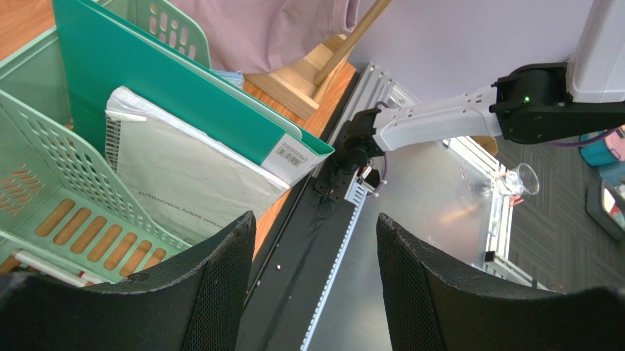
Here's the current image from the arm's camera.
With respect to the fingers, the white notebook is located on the left.
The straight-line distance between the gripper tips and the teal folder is 23.9 centimetres.
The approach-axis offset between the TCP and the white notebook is 14.3 centimetres.
